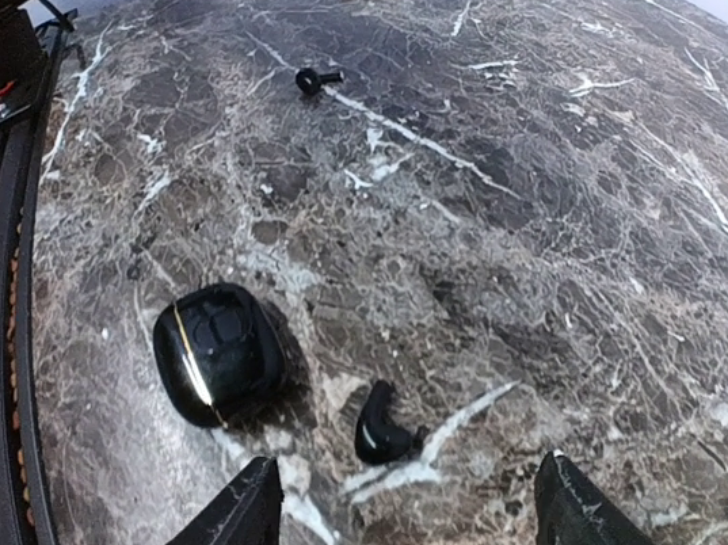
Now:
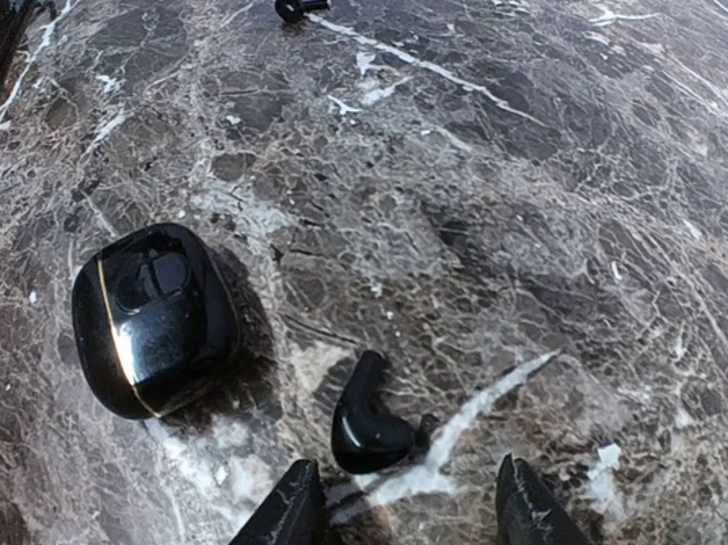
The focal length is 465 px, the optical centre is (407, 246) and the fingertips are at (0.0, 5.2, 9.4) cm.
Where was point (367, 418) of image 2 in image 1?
[379, 427]
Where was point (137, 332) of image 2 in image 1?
[214, 367]
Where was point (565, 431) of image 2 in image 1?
[521, 440]
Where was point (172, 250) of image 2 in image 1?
[235, 305]
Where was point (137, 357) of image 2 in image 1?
[214, 385]
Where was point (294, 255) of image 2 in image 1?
[323, 307]
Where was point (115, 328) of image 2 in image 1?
[196, 364]
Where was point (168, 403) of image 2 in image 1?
[232, 417]
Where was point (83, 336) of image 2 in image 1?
[166, 368]
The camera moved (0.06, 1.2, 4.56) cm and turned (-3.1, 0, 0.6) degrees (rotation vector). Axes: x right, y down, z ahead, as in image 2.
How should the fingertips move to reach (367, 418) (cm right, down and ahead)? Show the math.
Match in image 1: (379, 427)
Lens distortion: too large to triangulate
Depth ≈ 10.0 cm
Right of the camera ≈ -0.9 cm
Down from the camera ≈ 3.9 cm
From the fingertips = (right, down, depth) − fingertips = (-0.9, 3.9, 10.0) − (0.0, 5.2, 9.4) = (-0.9, -1.3, 0.6) cm
Would closing now pinch that exact spot? maybe
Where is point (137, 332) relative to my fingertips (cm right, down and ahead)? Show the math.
Match in image 1: (214, 367)
Lens distortion: too large to triangulate
Depth ≈ 9.4 cm
Right of the camera ≈ -6.3 cm
Down from the camera ≈ 2.0 cm
From the fingertips = (right, down, depth) − fingertips = (-6.3, 2.0, 9.4) − (0.0, 5.2, 9.4) = (-6.3, -3.2, 0.0) cm
Would closing now pinch that exact spot? no
